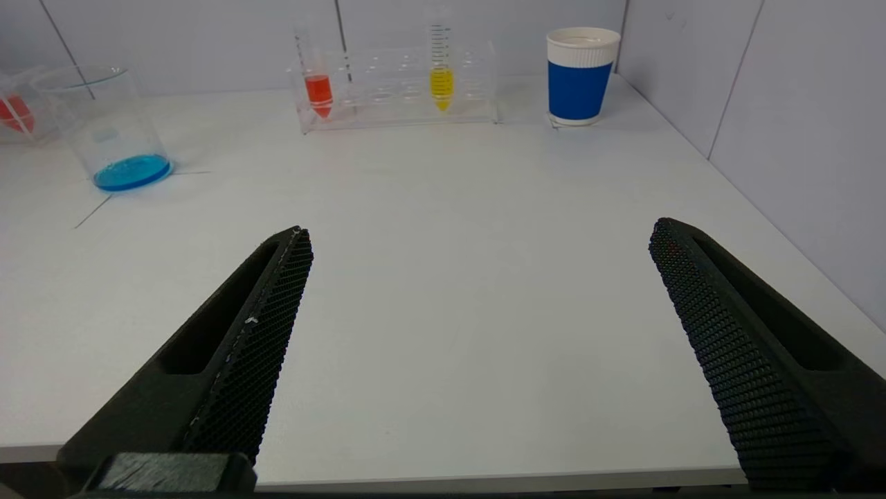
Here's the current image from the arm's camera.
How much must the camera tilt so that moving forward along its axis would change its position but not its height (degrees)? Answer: 38
